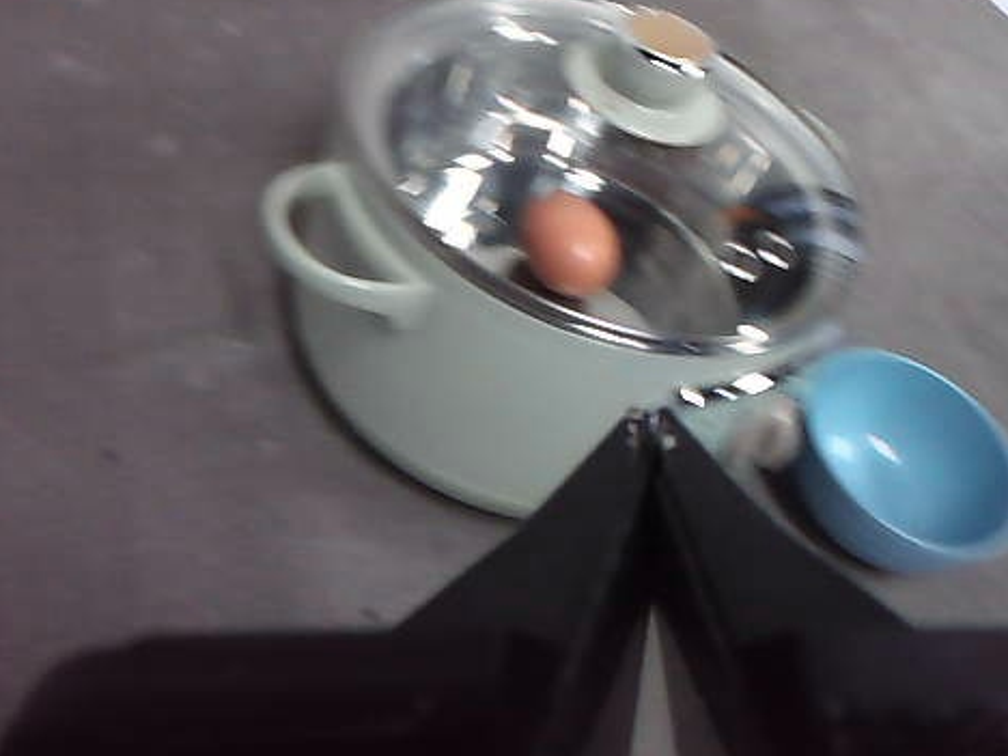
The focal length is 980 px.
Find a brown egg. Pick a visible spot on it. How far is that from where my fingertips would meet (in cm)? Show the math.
Where the fingertips would meet: at (649, 442), depth ~ 13.3 cm
Brown egg: at (574, 246), depth ~ 45.2 cm
Forward = object depth - fingertip depth = 45.2 - 13.3 = 31.9 cm
Right of the fingertips ~ -3.5 cm
Down from the fingertips ~ -2.6 cm
Straight-line distance = sqrt(forward**2 + right**2 + down**2) = sqrt(31.9**2 + (-3.5)**2 + (-2.6)**2) = 32.2 cm
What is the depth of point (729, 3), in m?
0.904
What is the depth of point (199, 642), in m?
0.057
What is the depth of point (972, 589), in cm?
49.8
